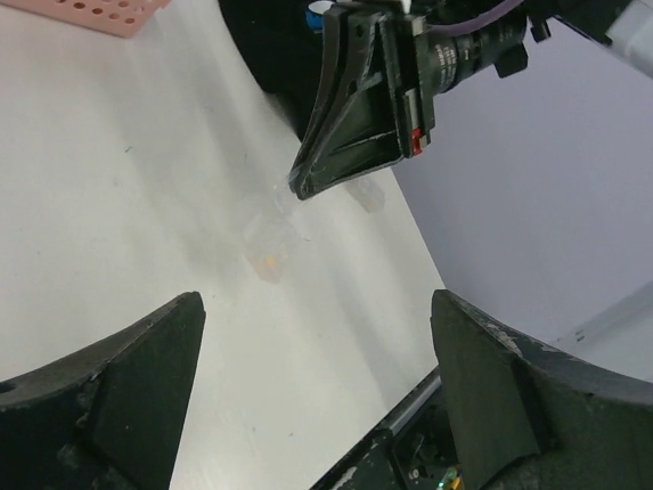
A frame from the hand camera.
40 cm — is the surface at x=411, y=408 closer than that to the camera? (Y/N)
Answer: N
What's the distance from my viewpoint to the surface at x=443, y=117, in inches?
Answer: 30.8 in
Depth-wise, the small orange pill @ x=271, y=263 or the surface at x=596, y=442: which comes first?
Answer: the surface at x=596, y=442
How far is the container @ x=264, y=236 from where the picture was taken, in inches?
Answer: 17.3 in
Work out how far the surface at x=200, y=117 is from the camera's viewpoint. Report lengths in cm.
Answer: 43.7 cm
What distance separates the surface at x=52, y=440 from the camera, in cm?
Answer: 6.4 cm
